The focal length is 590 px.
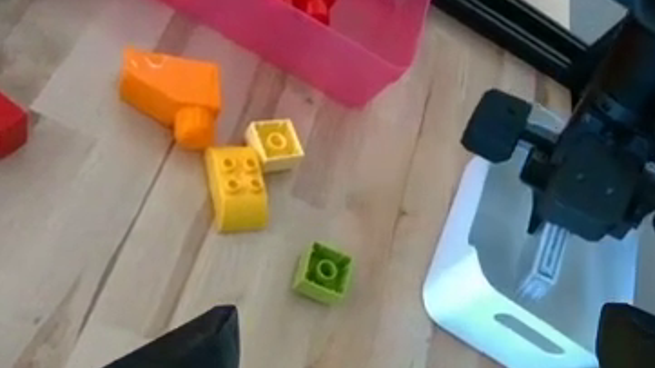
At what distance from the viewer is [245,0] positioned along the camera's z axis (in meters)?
0.439

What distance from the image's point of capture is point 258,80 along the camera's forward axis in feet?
1.559

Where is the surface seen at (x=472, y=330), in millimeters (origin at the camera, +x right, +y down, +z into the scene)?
(106, 107, 417)

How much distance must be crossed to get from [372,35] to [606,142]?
258 mm

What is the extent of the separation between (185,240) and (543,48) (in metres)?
0.472

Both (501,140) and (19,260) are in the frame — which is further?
(501,140)

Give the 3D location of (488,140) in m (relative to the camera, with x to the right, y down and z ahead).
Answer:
(0.117, -0.031, 0.422)

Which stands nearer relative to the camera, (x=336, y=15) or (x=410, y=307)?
(x=410, y=307)

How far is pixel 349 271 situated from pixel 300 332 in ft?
0.172

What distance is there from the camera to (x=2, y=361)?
1.019 feet

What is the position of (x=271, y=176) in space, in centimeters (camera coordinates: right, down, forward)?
(-4.0, -0.5, 43.7)

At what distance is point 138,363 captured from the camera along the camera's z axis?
0.266 ft

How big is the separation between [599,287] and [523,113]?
16.1 cm

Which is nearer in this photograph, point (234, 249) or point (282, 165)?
point (234, 249)

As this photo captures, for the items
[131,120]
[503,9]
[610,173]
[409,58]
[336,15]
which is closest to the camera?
[610,173]

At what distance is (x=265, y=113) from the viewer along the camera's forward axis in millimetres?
462

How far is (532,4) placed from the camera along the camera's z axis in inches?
28.04

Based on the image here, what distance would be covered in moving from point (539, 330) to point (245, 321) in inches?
7.69

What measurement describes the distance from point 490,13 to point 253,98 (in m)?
0.318

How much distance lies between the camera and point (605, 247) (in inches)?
19.14

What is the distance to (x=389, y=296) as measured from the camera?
43.0 cm

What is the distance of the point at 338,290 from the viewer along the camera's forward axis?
392 millimetres

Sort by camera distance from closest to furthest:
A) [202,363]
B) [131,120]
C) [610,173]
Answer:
[202,363]
[610,173]
[131,120]
